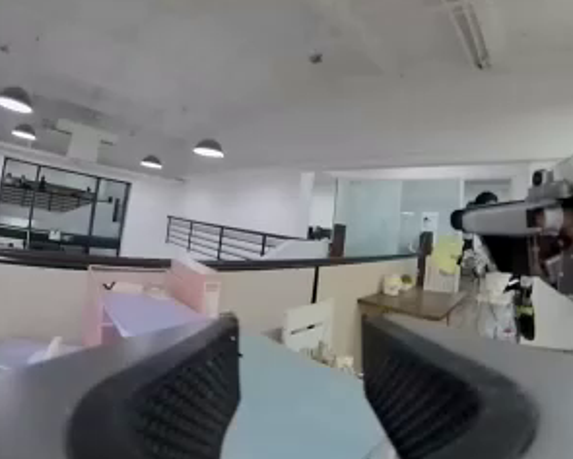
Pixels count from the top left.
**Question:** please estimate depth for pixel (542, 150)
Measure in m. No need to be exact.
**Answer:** 2.7 meters.

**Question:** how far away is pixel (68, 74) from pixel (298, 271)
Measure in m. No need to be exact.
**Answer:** 5.5 meters.

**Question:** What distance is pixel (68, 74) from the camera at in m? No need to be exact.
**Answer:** 4.1 meters.

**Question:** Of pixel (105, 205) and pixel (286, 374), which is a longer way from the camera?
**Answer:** Pixel (105, 205).

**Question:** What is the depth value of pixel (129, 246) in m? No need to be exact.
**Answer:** 6.5 meters.

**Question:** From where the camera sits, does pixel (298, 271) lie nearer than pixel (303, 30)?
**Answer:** Yep.

